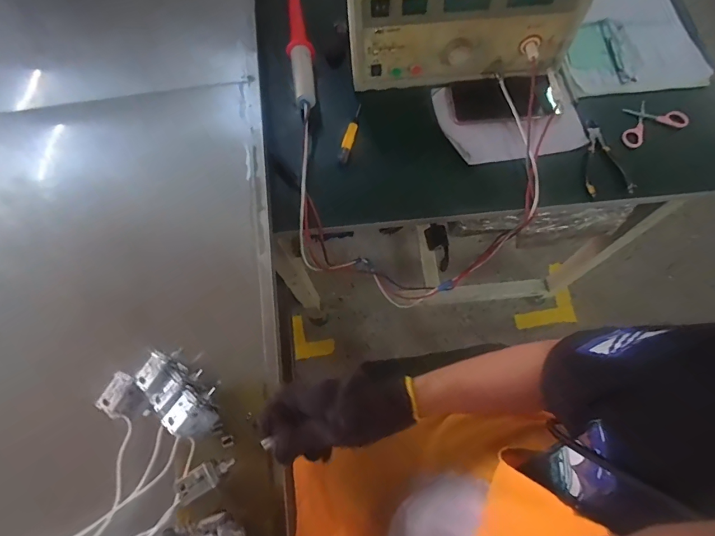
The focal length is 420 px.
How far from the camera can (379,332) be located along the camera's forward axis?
4.252ft

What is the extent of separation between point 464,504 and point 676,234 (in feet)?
3.883

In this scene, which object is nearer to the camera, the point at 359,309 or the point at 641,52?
the point at 641,52

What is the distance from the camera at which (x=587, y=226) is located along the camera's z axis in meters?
0.728

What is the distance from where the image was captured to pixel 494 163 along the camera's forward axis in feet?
1.927

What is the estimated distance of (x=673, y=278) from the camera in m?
1.292

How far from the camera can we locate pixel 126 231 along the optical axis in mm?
672

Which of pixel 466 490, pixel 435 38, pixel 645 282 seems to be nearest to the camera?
pixel 466 490

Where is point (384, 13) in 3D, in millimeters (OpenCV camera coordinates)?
(36, -330, 541)

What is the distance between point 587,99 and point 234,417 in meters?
0.661

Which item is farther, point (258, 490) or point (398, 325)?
point (398, 325)

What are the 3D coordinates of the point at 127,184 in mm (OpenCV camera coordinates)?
(-358, -130, 662)

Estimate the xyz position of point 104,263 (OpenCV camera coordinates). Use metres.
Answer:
(-0.387, -0.006, 0.651)

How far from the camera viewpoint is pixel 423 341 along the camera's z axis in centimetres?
131.2

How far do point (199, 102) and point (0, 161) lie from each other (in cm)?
28.2

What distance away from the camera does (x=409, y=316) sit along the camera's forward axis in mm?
1291

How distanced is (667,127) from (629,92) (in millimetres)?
81

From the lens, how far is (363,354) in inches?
51.24

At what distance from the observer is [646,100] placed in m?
0.634

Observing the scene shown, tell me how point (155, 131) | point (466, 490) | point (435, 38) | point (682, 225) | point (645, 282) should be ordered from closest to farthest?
point (466, 490) < point (435, 38) < point (155, 131) < point (682, 225) < point (645, 282)

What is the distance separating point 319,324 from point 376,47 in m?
0.857

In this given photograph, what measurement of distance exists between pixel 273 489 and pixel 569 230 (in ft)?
2.034

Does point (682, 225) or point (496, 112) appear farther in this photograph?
point (682, 225)
